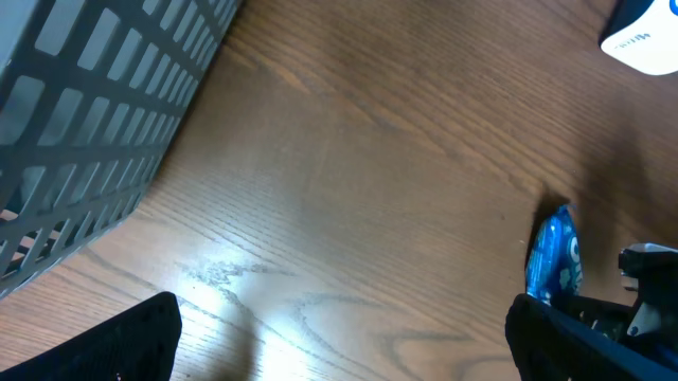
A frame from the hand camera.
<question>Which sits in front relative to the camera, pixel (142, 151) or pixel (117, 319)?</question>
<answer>Pixel (117, 319).</answer>
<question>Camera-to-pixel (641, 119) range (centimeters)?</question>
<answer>40.8cm.</answer>
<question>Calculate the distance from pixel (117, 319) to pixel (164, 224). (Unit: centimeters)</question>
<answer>30.7cm.</answer>
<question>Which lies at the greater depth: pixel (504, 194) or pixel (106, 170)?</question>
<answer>Pixel (504, 194).</answer>
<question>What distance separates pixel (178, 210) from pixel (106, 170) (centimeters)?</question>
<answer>15.1cm.</answer>
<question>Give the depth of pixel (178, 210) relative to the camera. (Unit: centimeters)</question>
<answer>35.5cm.</answer>
